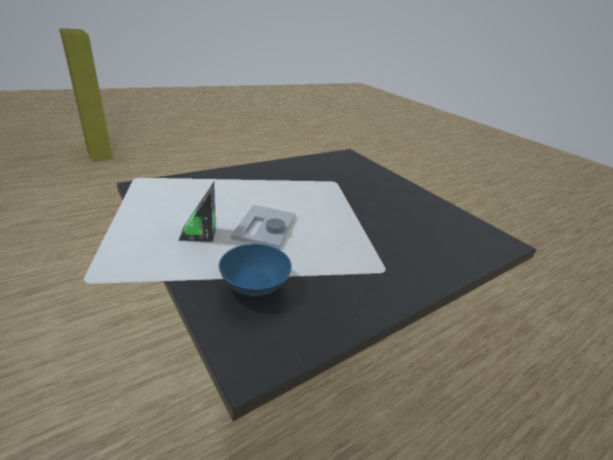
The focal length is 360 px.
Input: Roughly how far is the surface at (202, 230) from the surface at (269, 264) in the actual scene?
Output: 7 inches
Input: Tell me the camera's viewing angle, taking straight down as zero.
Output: 58 degrees
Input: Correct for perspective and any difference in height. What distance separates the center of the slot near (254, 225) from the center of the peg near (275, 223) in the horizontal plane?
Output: 2 inches
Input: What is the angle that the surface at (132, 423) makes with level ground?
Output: 0 degrees
